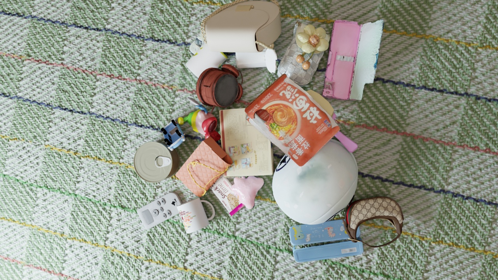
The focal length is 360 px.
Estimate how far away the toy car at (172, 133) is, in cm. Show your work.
Edges: (167, 124), (178, 146)
Actual size ≈ 7.4 cm
Size in the image = √((178 − 167)² + (146 − 124)²) = 25 px
Depth = focal length × actual size / size in the image = 360 × 7.4 / 25 = 106.6 cm
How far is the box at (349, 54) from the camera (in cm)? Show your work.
Edges: (356, 22), (344, 99)
Actual size ≈ 22.8 cm
Size in the image = √((356 − 344)² + (99 − 22)²) = 78 px
Depth = focal length × actual size / size in the image = 360 × 22.8 / 78 = 105.2 cm
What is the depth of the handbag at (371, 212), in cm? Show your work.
Edges: (343, 219), (403, 219)
Actual size ≈ 17.3 cm
Size in the image = 403 − 343 = 60 px
Depth = focal length × actual size / size in the image = 360 × 17.3 / 60 = 103.8 cm
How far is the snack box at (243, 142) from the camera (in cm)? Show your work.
Edges: (243, 108), (243, 176)
Actual size ≈ 21.1 cm
Size in the image = 176 − 108 = 68 px
Depth = focal length × actual size / size in the image = 360 × 21.1 / 68 = 111.7 cm
